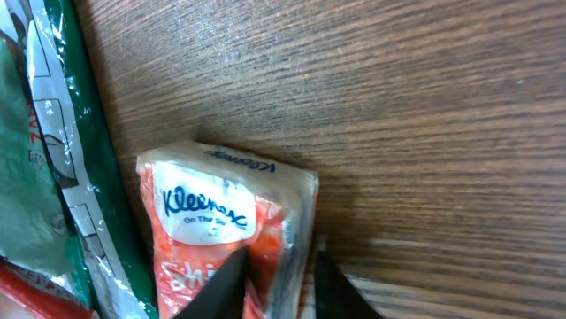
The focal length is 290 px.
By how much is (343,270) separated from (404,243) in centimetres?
2.4

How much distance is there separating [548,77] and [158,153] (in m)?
0.102

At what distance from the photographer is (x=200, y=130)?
10.8 cm

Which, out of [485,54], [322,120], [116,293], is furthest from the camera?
[116,293]

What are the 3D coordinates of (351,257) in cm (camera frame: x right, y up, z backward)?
(2.3, -3.2, -9.4)

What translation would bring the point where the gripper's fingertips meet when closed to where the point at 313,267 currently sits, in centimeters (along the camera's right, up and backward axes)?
(1.2, -0.4, -0.7)

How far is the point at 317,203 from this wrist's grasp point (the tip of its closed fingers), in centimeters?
2.4

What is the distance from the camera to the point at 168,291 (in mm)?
103

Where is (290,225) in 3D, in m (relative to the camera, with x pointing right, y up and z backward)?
(0.003, -0.019, -0.080)

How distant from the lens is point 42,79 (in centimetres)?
11.8

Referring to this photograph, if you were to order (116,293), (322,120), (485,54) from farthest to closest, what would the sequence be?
(116,293)
(322,120)
(485,54)

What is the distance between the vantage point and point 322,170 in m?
0.089

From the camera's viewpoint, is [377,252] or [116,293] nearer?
[377,252]

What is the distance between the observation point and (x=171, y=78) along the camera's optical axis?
0.107 meters

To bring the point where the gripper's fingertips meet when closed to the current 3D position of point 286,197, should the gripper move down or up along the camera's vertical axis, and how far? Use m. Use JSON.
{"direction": "up", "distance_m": 0.024}

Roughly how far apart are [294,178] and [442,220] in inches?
1.66

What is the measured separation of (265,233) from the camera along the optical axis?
81mm

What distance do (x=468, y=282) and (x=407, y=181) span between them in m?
0.033

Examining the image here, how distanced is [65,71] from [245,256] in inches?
4.21

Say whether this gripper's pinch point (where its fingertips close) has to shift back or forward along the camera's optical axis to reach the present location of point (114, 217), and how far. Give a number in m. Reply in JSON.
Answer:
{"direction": "forward", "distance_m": 0.039}

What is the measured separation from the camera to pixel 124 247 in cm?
13.6

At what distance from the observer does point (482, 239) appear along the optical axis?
0.073 m

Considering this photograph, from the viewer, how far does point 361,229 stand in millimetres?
89

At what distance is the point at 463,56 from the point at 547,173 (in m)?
0.032

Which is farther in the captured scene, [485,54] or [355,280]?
[355,280]

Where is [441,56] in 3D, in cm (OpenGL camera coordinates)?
(3.7, 2.4, -6.6)

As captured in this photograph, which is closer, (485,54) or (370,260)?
(485,54)
